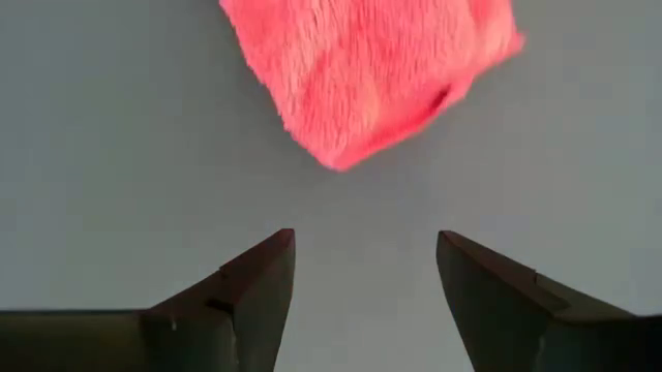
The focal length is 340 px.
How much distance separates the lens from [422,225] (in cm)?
18.1

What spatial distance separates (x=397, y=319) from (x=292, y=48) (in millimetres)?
155

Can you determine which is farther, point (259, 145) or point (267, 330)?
point (259, 145)

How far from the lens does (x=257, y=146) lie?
6.39 inches

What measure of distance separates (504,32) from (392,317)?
0.156m

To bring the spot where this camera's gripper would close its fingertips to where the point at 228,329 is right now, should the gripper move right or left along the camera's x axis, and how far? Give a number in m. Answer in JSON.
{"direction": "left", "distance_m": 0.028}

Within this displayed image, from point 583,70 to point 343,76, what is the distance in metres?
0.128

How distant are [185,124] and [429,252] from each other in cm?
14.2

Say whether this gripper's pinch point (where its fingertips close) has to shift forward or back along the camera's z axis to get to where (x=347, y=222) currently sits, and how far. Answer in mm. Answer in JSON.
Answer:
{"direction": "forward", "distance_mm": 67}

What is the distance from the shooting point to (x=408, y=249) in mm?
184

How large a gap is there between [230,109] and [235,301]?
11.6 centimetres

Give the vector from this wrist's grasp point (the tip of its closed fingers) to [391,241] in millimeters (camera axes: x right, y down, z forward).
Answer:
(22, 11, 72)

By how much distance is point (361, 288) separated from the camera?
18.6 centimetres

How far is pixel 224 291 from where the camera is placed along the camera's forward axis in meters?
0.064

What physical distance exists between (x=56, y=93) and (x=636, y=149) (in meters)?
0.295

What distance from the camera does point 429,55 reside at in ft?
0.450

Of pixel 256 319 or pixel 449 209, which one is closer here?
pixel 256 319

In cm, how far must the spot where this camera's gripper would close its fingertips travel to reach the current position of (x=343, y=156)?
5.1

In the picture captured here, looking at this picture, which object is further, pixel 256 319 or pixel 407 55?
pixel 407 55

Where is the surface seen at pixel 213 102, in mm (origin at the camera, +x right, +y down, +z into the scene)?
(-55, -39, 156)

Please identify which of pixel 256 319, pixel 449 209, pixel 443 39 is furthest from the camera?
pixel 449 209

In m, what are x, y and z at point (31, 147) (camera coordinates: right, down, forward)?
(-0.138, -0.019, 0.153)

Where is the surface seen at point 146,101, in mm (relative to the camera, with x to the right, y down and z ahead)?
(-85, -39, 153)

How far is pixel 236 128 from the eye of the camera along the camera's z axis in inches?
6.27

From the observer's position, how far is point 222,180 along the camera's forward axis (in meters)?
0.164

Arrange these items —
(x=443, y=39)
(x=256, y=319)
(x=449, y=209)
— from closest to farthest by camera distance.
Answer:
(x=256, y=319), (x=443, y=39), (x=449, y=209)

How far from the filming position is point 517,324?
6.5 centimetres
